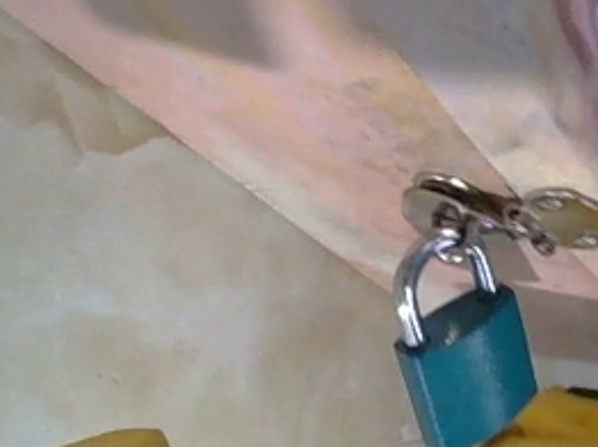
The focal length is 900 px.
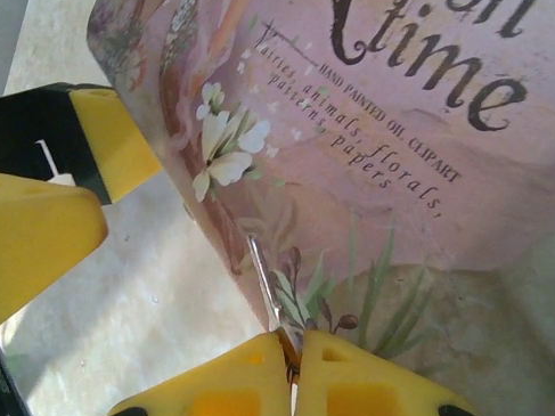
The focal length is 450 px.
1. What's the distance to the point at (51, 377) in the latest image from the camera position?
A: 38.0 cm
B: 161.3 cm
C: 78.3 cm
A: 38.0 cm
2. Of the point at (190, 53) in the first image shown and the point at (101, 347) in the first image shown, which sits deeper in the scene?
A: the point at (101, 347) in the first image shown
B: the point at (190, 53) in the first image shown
A: the point at (101, 347) in the first image shown
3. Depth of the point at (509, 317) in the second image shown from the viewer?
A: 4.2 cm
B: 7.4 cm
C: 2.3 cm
B: 7.4 cm
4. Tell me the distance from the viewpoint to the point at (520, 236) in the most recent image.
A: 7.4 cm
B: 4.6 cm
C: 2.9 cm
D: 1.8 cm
A: 7.4 cm
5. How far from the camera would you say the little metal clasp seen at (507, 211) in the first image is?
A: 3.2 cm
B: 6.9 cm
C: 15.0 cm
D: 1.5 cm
C: 15.0 cm
